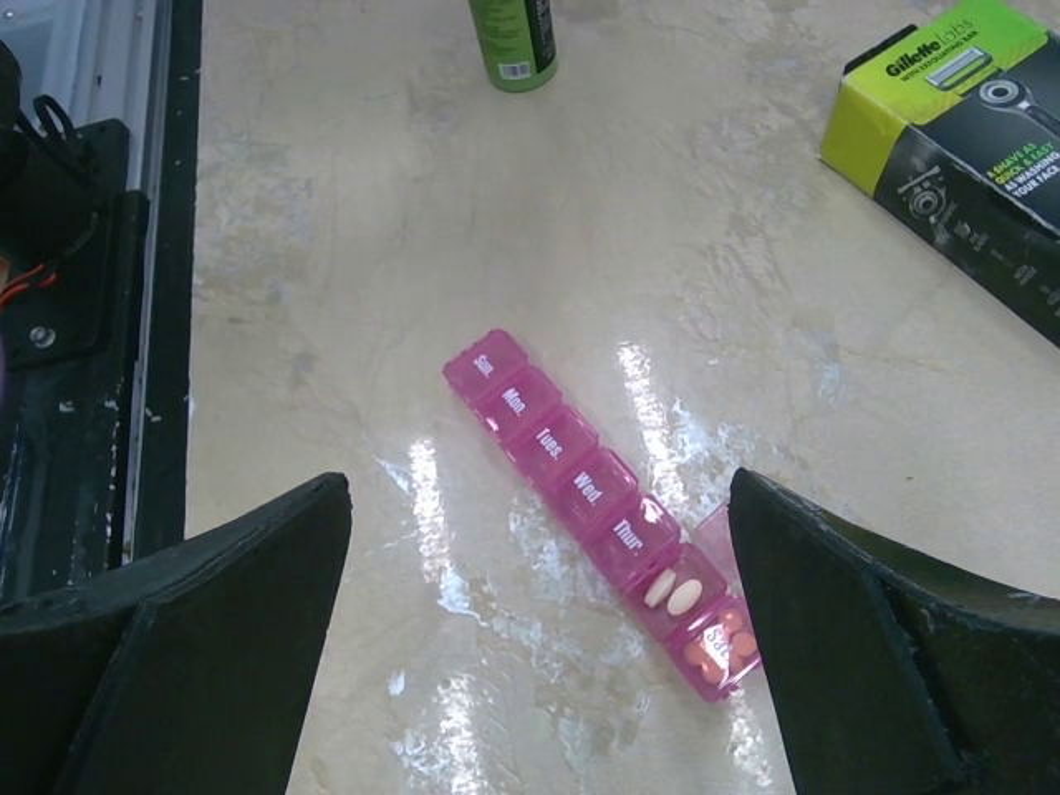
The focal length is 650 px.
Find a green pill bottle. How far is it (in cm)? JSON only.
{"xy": [514, 28], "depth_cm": 39.6}
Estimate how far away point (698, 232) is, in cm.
36.9
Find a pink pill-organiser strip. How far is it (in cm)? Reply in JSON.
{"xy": [626, 534], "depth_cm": 28.4}
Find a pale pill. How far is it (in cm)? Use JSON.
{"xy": [686, 595], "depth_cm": 28.5}
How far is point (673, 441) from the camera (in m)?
0.322
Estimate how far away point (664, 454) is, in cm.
32.0
